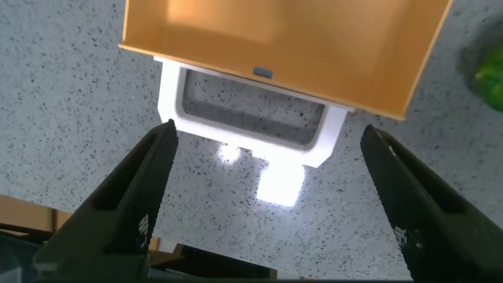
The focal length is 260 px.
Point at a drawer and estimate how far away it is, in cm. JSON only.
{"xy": [299, 39], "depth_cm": 21.5}
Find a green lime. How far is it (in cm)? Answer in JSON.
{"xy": [486, 67], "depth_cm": 17.9}
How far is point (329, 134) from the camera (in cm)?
19.9
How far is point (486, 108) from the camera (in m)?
0.214
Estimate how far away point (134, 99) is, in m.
0.245
